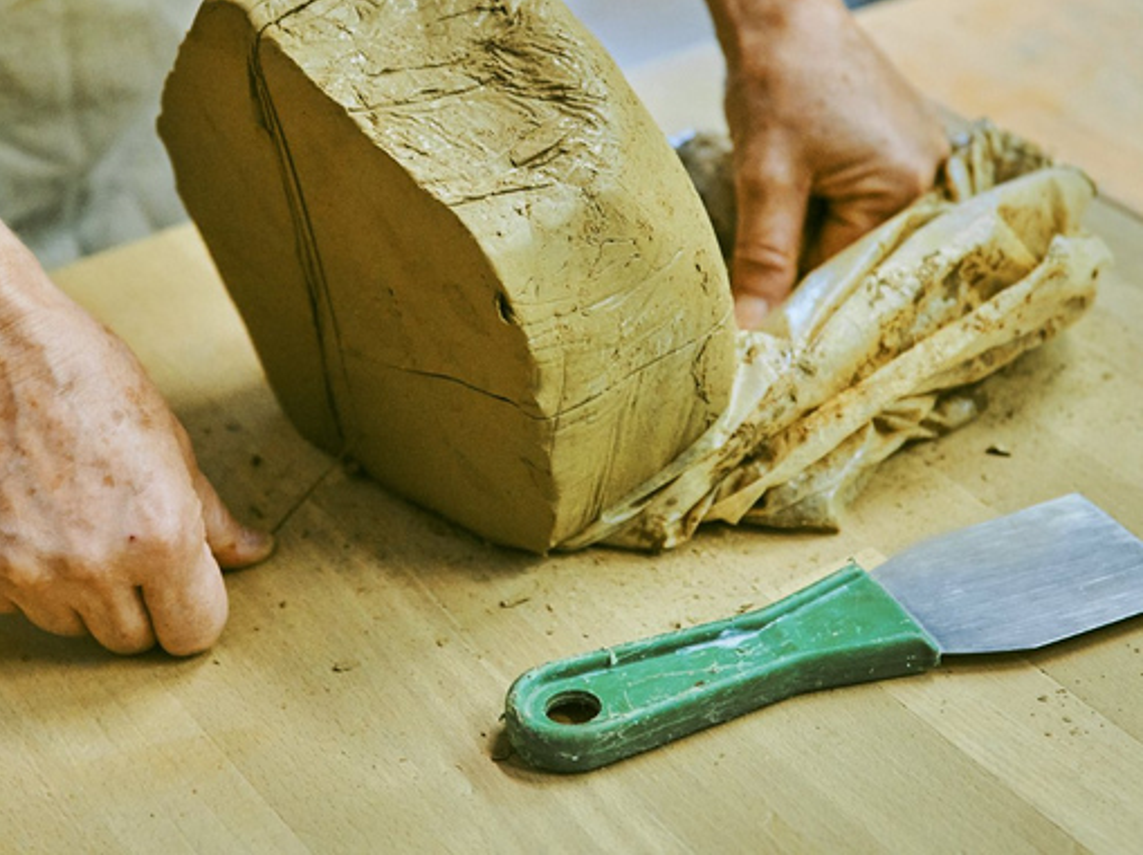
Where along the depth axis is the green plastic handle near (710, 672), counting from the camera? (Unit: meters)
0.729 meters
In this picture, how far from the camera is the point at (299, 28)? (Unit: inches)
30.2 inches
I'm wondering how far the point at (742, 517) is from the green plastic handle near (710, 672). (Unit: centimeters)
8.9 centimeters
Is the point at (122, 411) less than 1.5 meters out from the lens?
yes
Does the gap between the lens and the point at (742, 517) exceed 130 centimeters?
no
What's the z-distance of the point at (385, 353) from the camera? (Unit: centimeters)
80.0 centimeters
